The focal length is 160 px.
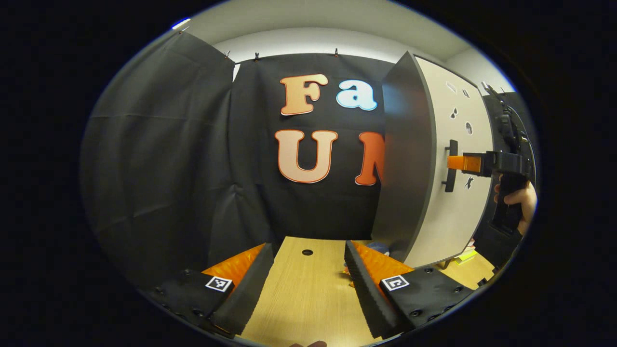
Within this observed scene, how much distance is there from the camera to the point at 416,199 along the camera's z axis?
14.11 inches

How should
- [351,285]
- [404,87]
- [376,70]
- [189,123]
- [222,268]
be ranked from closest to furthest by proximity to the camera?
[222,268], [404,87], [351,285], [189,123], [376,70]

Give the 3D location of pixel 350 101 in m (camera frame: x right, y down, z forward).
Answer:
(0.251, -0.483, 0.770)

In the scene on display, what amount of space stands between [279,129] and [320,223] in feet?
2.15

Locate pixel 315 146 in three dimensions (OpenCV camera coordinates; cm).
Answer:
(4.3, -17.3, 81.1)

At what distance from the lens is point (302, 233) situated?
87.3 cm

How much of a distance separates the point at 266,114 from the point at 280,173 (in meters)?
0.41

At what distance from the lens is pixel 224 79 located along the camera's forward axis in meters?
0.68

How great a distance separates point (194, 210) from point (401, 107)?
991 mm

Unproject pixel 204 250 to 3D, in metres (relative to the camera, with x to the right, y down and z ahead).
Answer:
(-0.530, 0.442, 0.571)

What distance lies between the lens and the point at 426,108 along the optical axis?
28.3cm

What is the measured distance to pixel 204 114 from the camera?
23.51 inches

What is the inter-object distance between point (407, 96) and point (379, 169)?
19.08 inches

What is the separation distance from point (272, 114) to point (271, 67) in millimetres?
439

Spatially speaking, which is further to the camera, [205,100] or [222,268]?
[205,100]

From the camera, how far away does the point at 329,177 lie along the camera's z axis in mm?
815

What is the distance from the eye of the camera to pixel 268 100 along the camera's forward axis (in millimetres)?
815

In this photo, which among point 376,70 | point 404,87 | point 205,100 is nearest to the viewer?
point 404,87

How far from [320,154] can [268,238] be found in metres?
0.68

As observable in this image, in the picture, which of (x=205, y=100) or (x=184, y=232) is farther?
(x=205, y=100)

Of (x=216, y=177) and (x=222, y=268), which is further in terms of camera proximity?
(x=216, y=177)

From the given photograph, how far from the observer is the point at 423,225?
1.049 feet

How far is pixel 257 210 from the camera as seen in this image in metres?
0.86
